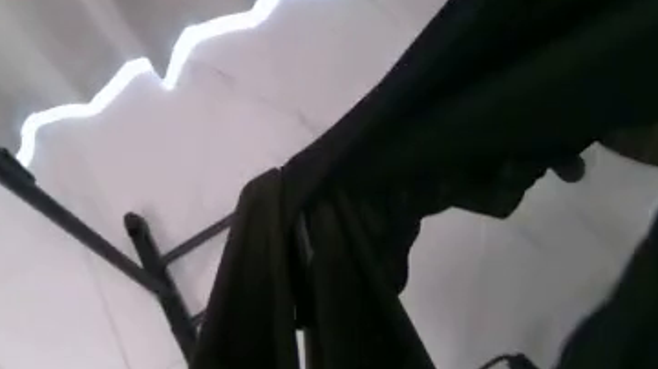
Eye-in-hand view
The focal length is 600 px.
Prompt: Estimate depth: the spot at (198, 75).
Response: 127.9 cm.

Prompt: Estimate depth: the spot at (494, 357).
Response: 94.7 cm.

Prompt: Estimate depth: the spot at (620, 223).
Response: 102.0 cm.

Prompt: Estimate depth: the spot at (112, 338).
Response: 103.0 cm.

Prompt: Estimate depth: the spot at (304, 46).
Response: 127.8 cm.

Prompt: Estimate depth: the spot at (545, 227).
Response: 103.1 cm.

